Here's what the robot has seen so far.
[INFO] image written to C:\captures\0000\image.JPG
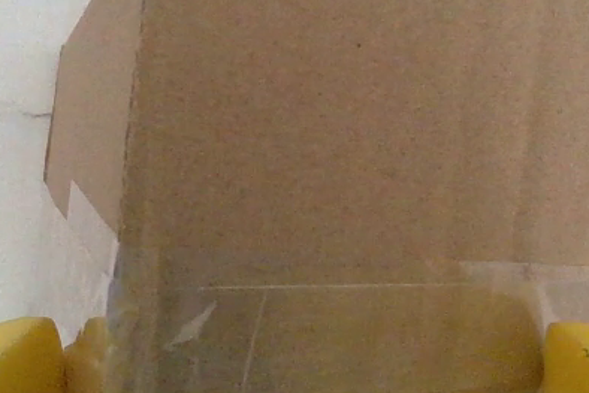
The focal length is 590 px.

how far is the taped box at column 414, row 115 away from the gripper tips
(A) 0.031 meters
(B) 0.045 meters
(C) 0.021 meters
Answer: (B)
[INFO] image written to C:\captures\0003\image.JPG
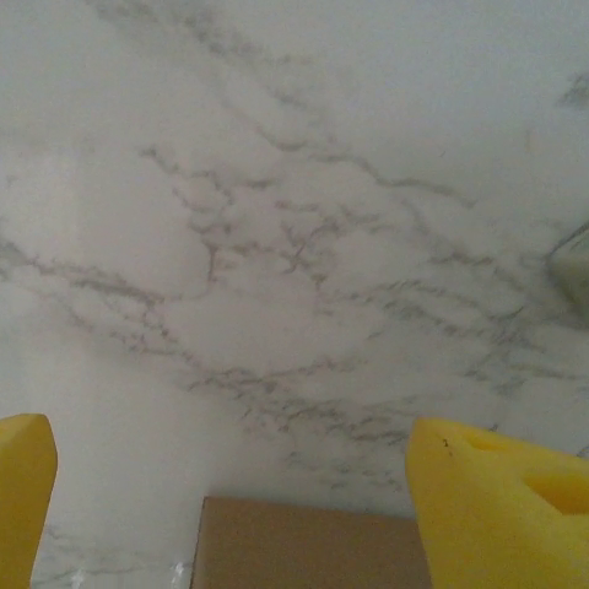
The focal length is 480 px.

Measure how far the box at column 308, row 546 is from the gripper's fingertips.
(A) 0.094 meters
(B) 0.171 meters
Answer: (A)
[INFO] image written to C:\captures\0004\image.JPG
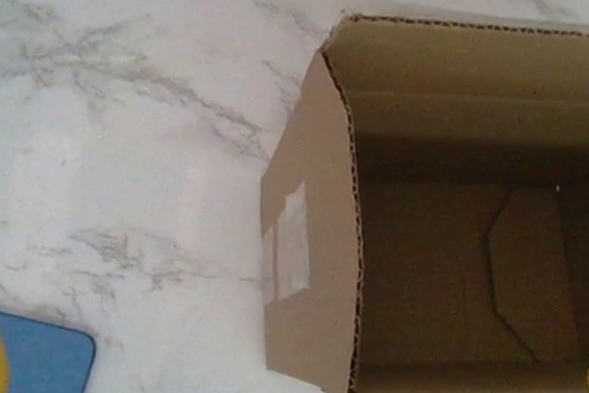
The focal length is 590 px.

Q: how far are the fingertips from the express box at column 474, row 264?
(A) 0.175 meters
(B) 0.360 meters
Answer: (B)
